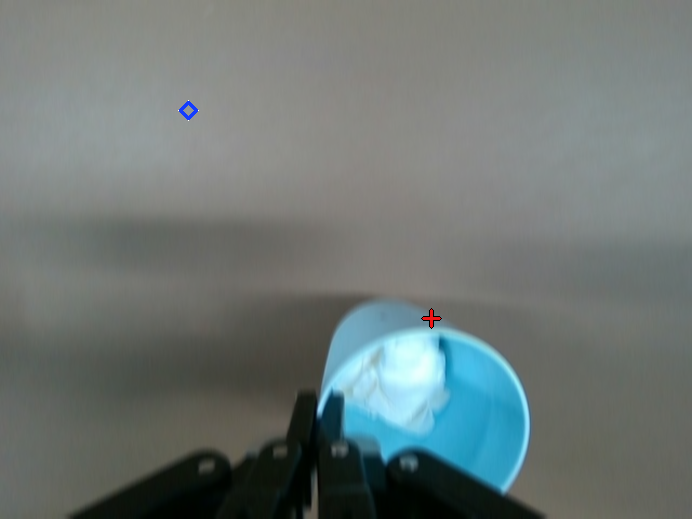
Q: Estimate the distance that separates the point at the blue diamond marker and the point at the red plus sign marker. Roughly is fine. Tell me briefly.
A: Just about 173 mm.
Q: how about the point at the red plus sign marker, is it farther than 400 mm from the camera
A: no
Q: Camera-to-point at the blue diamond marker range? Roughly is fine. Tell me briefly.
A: 231 mm.
